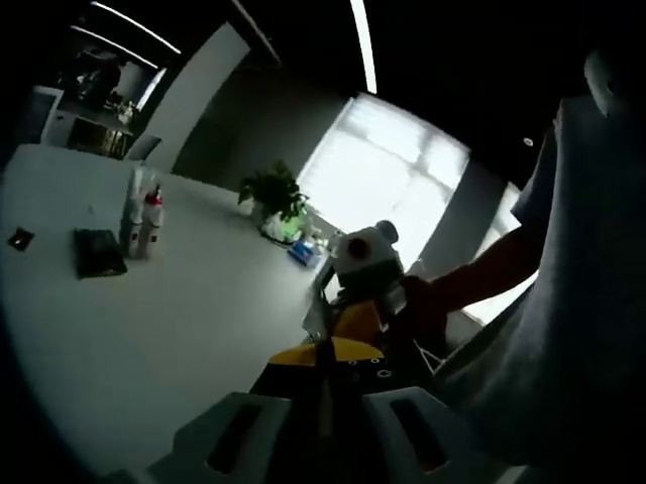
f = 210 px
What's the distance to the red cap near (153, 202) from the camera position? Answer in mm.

About 330 mm from the camera.

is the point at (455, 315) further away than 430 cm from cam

Nope

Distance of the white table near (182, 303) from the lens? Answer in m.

I'd say 0.327 m.

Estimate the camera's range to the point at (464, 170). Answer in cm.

It's about 220.6 cm away.

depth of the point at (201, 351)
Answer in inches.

Estimated at 10.4 in.

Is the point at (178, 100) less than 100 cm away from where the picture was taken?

Nope

